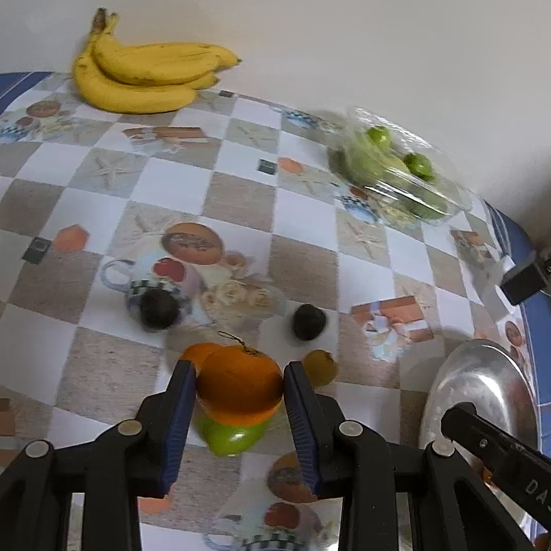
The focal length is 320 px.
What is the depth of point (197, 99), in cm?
37.5
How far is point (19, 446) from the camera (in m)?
0.154
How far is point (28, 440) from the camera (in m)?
0.158
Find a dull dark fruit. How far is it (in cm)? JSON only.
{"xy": [308, 319], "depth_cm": 22.7}
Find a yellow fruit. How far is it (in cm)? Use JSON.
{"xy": [320, 365], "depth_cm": 21.1}
